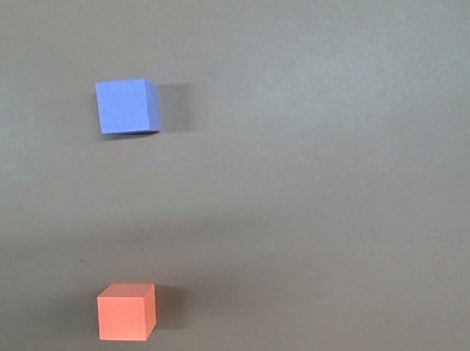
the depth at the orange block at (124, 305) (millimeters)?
599
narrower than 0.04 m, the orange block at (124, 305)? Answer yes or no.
No.
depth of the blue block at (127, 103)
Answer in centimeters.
55.2
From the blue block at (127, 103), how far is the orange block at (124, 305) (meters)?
0.254
